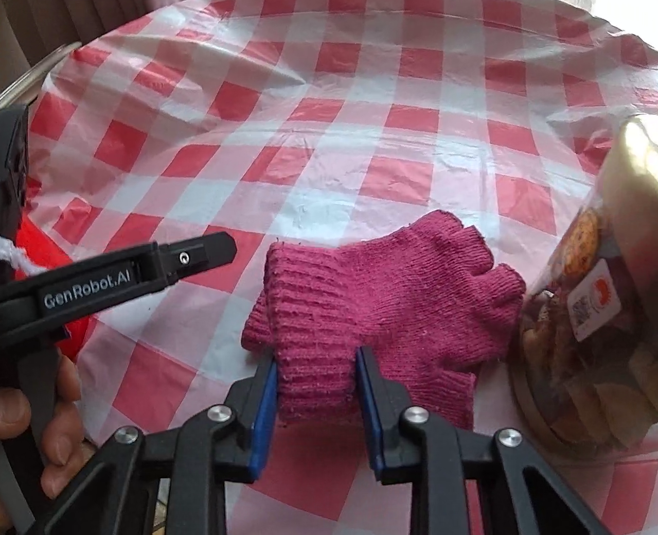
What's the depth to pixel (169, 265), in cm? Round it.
13 centimeters.

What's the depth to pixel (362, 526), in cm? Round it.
12 centimeters.

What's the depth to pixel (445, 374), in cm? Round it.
13 centimeters.

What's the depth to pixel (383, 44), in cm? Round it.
35 centimeters.

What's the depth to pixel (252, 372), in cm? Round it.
18 centimeters.

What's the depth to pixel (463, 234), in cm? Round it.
16 centimeters.

